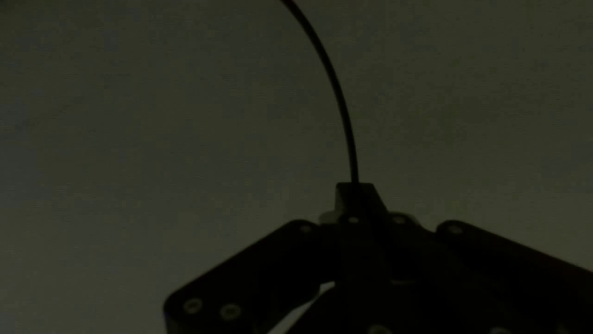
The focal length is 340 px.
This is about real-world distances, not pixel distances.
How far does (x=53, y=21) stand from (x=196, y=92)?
68 mm

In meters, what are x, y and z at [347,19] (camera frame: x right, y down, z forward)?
(0.023, -0.071, 0.162)

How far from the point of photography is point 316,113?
18.5cm

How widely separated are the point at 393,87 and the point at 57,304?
0.27 meters

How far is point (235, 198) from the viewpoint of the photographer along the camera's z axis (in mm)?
209

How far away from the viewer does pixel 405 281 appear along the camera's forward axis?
102 millimetres

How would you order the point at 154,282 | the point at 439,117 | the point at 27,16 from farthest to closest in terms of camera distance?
the point at 154,282
the point at 439,117
the point at 27,16

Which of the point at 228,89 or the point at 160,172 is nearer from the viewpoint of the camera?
the point at 228,89

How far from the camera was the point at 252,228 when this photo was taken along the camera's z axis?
0.728ft

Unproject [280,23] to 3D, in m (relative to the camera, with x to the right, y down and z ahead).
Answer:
(-0.008, -0.068, 0.161)

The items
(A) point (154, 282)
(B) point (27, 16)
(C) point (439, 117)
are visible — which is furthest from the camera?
(A) point (154, 282)

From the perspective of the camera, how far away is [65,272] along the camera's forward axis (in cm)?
22.9

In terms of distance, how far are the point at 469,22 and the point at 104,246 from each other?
9.72 inches

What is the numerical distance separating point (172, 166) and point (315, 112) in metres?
0.09

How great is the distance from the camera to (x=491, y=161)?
0.21 meters

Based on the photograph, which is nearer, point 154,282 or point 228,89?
point 228,89

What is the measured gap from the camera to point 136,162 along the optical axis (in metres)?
0.19

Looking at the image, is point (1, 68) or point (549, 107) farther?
point (549, 107)

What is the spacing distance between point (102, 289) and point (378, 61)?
236 millimetres

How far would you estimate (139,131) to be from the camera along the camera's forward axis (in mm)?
183

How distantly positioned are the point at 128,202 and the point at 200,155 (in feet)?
0.19

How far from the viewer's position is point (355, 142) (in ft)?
0.64

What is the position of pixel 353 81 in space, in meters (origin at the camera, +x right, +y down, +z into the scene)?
(0.029, -0.045, 0.177)
